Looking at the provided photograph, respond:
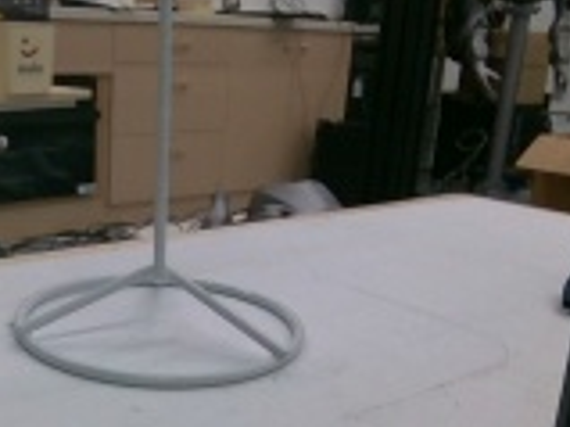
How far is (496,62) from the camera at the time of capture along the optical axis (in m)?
3.877

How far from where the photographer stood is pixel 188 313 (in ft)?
1.284

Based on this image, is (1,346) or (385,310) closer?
(1,346)

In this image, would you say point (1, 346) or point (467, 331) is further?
point (467, 331)

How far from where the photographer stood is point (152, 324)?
371mm

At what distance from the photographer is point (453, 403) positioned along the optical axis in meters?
0.322

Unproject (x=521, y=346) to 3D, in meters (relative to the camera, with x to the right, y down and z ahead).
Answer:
(0.109, 0.064, 0.394)

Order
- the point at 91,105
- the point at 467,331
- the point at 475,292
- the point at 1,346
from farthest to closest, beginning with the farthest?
1. the point at 91,105
2. the point at 475,292
3. the point at 467,331
4. the point at 1,346

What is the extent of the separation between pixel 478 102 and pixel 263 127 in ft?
3.283

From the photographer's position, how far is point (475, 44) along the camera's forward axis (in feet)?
12.469

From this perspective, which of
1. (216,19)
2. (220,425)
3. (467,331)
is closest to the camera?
(220,425)

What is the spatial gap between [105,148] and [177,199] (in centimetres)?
41.7

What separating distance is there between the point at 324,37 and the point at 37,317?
11.051 feet

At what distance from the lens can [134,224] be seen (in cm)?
311.6

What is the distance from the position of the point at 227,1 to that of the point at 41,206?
124.8cm

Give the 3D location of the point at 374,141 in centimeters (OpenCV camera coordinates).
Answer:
(16.7, -13.8, 163.3)

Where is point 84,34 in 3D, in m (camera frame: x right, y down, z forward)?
(-0.722, -0.647, 2.789)

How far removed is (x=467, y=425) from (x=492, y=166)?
3.582 meters

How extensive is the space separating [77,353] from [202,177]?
3005mm

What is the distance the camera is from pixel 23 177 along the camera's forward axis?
2.772 metres

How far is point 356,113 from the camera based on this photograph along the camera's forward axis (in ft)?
12.592

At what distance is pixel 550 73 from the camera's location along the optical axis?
3.955 meters

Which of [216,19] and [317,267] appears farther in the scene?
[216,19]
